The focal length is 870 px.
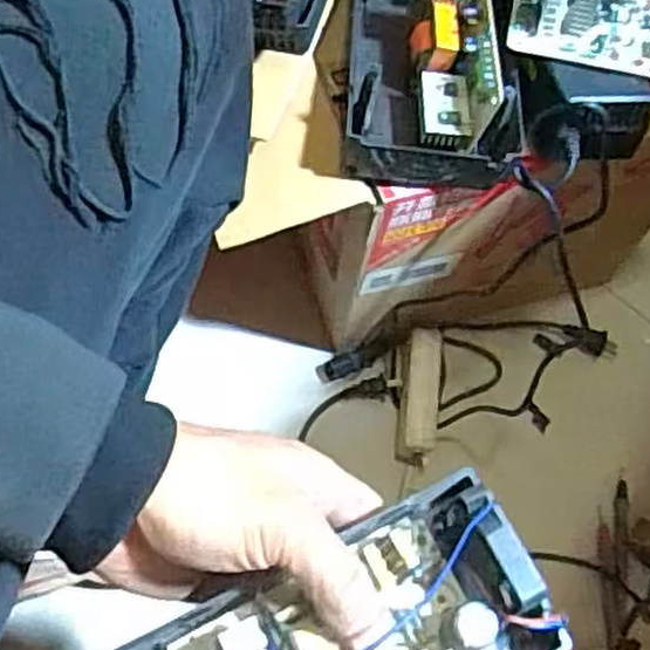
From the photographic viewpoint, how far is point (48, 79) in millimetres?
341

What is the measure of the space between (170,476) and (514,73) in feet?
1.345

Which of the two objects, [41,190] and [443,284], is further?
[443,284]

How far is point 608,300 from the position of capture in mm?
913

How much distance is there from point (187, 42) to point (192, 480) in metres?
0.179

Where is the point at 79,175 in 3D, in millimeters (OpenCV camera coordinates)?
(-99, -61, 346)

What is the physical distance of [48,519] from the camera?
0.316 m

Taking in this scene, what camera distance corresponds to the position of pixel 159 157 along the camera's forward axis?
0.361 meters

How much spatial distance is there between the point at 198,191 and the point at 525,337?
1.822ft

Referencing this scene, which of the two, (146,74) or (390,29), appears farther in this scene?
(390,29)

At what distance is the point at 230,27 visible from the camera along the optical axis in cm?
37.9

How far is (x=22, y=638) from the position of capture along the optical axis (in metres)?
0.747

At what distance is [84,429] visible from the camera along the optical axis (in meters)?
0.316

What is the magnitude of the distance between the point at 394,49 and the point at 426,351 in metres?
0.288

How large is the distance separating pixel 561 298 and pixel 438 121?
1.189 ft

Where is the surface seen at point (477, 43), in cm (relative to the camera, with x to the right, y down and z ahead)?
(10.8, -19.9, 60.1)

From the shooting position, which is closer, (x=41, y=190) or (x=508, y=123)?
(x=41, y=190)

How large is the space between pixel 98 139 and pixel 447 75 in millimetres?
340

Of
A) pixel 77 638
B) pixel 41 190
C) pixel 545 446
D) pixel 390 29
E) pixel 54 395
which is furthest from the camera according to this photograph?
pixel 545 446

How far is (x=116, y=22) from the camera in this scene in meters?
0.346

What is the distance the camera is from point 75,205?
354 mm

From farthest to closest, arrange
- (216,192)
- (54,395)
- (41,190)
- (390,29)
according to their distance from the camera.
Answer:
1. (390,29)
2. (216,192)
3. (41,190)
4. (54,395)

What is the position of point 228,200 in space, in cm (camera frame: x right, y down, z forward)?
(-4.8, -6.2, 42.6)
